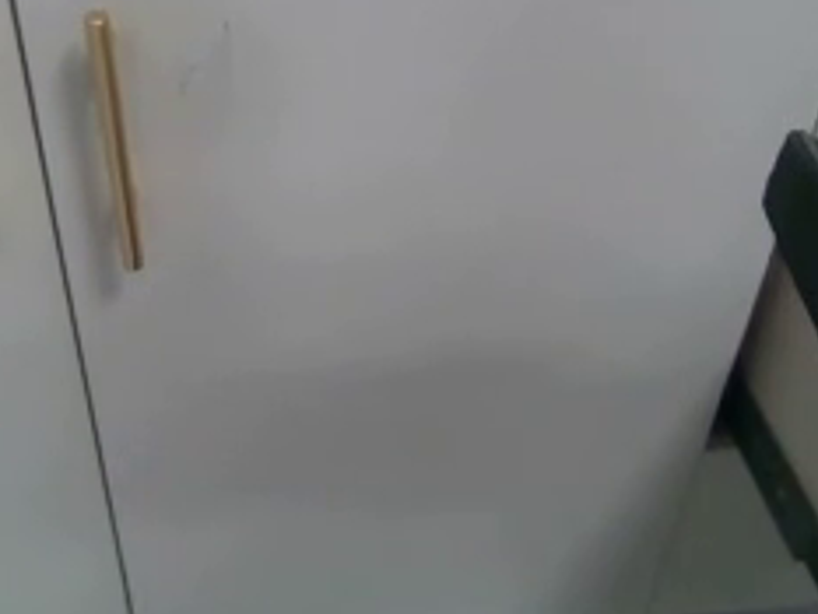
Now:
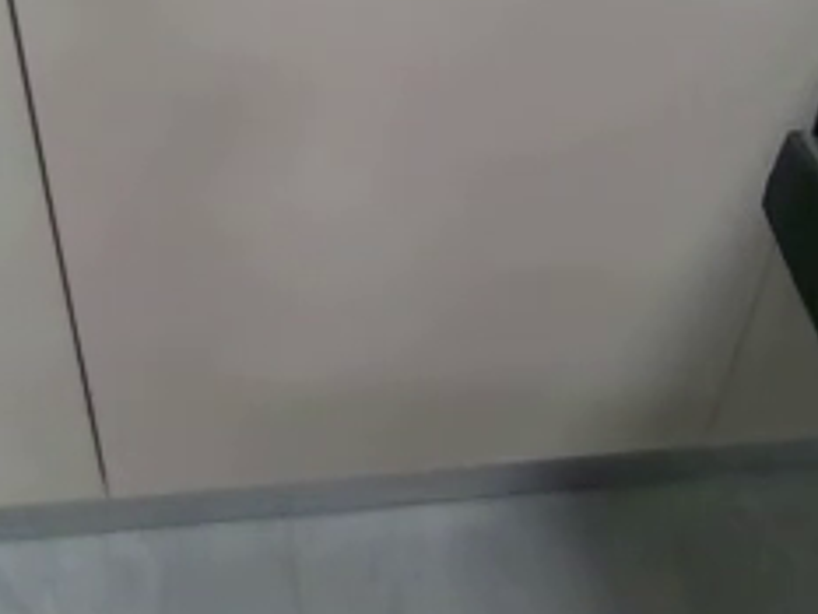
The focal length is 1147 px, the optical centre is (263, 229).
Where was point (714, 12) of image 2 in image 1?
[637, 320]
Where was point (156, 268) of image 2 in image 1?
[186, 505]
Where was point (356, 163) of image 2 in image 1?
[349, 430]
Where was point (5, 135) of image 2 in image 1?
[68, 424]
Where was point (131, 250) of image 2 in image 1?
[166, 494]
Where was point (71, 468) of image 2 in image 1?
out of view
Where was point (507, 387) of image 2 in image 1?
[476, 574]
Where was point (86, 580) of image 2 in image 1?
out of view
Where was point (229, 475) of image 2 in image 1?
out of view
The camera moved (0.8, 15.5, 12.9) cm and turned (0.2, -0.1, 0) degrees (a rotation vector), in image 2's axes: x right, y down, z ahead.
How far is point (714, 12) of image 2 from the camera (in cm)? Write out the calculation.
In image 1: (637, 320)
Lens distortion: small
With the camera's turn undone = (637, 320) rotated by (-0.2, 0.1, 0) degrees = (639, 324)
Shift in y = 324 - 12 = 312 px
Pixels from centre = 324 - 229 = 95 px
Depth = (focal length · move down - pixels from centre · move ahead) / shift = (1147 · 15.5 - 95 · 12.9) / 312 = (17778.5 - 1225.5) / 312 = 16553 / 312 = 53.1 cm
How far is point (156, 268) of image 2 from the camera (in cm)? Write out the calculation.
In image 1: (186, 505)
Lens distortion: small
With the camera's turn undone = (186, 505) rotated by (-0.2, 0.1, 0) degrees = (188, 509)
Shift in y = 509 - 268 = 241 px
Pixels from centre = 509 - 229 = 280 px
Depth = (focal length · move down - pixels from centre · move ahead) / shift = (1147 · 15.5 - 280 · 12.9) / 241 = (17778.5 - 3612) / 241 = 14166.5 / 241 = 58.8 cm
